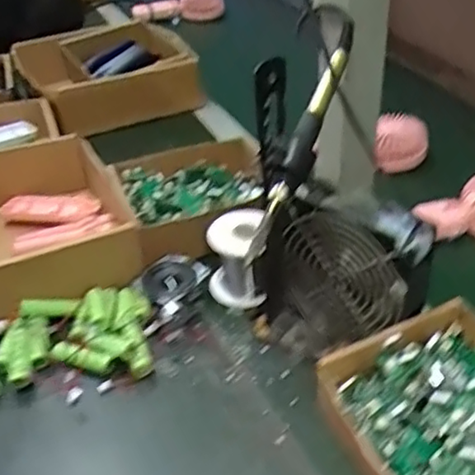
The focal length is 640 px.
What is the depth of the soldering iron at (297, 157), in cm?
45.9
